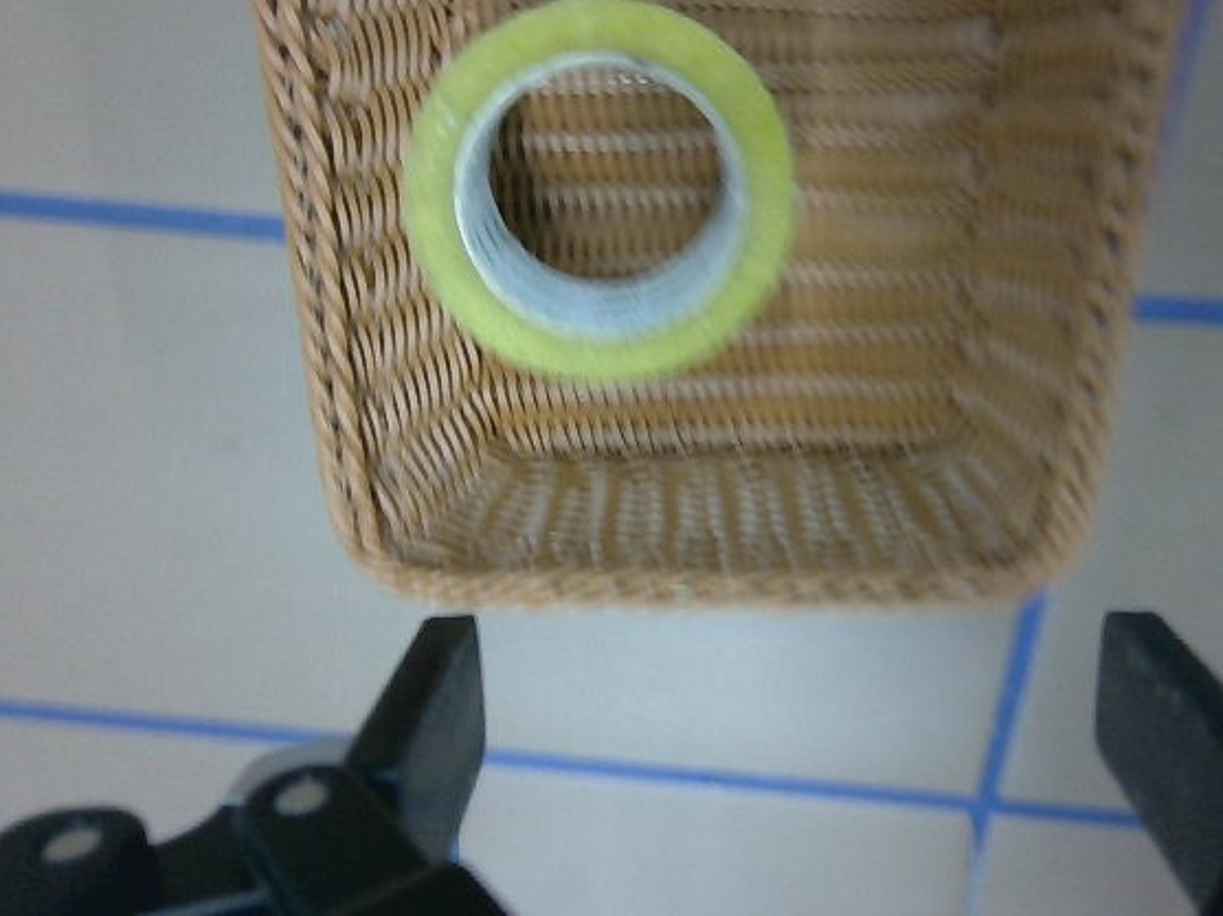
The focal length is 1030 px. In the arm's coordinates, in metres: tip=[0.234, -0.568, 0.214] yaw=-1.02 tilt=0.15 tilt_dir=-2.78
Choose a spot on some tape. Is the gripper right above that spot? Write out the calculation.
Tape: pixel (648, 324)
Where the gripper would land: (776, 288)
Gap right in the image ≈ -0.039 m
Gap up in the image ≈ 0.002 m
Image right, in the arm's axes = (cos(yaw), sin(yaw)) = (cos(-1.02), sin(-1.02)) = (0.523, -0.852)
Image up, in the arm's axes = (-sin(yaw), cos(yaw)) = (0.852, 0.523)
Move = gap right × image right + gap up × image up = -0.039 × (0.523, -0.852) + 0.002 × (0.852, 0.523) = (-0.019, 0.034) m
Target = tip + move = (0.234, -0.568) + (-0.019, 0.034) = (0.215, -0.534) m
Distance to move = √((-0.019)² + 0.034²) = 0.039 m
Lined up (within 0.02 m)? 0.039 ≥ 0.02, so no
